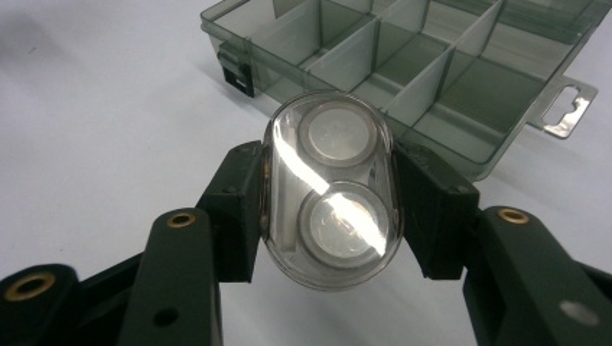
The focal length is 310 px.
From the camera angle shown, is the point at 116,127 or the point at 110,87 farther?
the point at 110,87

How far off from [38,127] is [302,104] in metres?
0.224

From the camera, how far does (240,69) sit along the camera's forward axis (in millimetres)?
196

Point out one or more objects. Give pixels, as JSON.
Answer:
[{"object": "clear smoke-grey plastic compartment box", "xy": [425, 65]}]

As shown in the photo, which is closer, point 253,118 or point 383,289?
point 383,289

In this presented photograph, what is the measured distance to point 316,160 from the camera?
9.2 centimetres

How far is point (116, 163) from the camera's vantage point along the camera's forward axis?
19.5 cm

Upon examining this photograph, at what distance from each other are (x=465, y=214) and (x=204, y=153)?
158 mm

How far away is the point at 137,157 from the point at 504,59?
0.255 meters

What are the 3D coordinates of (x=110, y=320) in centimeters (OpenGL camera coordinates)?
(-3.7, -2.8, -6.0)

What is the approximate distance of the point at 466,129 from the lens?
18.7cm

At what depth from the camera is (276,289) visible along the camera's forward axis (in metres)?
0.145

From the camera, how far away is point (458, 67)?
0.575ft

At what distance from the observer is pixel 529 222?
0.069m

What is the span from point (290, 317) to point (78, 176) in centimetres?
15.7

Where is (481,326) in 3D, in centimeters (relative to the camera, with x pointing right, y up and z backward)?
(3.8, -3.3, -6.7)

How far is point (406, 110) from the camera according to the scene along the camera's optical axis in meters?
0.165

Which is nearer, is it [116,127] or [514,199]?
[514,199]
